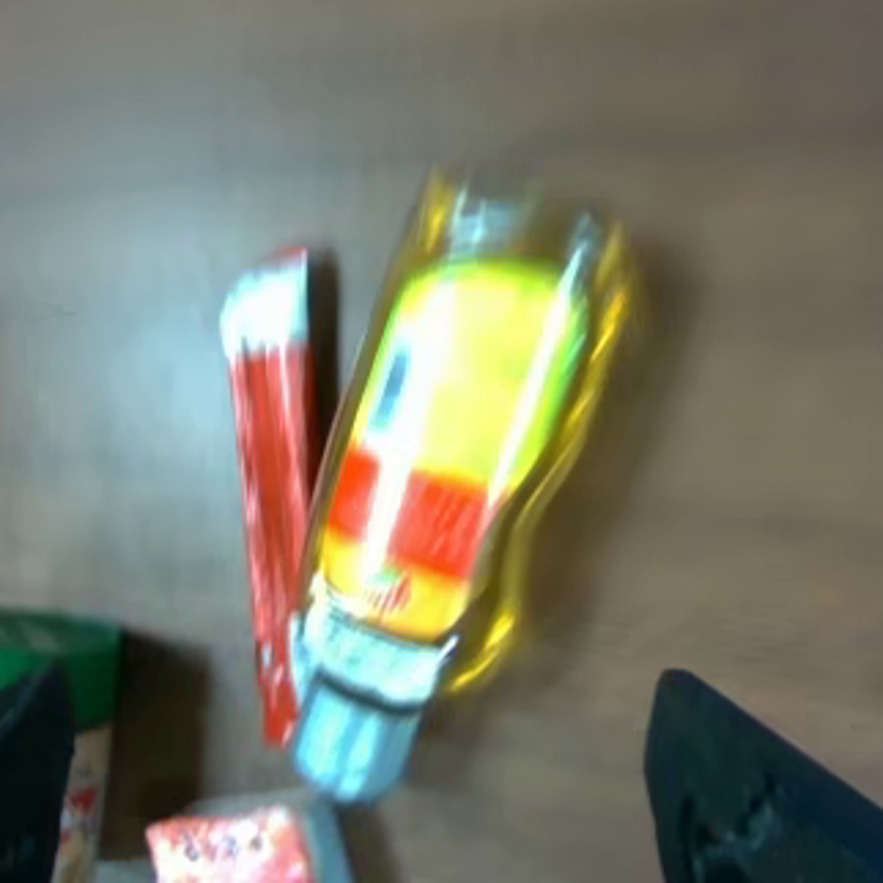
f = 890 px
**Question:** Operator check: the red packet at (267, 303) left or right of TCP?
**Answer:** Left.

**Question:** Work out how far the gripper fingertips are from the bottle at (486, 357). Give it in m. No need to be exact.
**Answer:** Roughly 0.13m.

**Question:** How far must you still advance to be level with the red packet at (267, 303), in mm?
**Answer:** About 192mm along the axis.

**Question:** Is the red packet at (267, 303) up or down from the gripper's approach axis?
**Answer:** Move the gripper down.

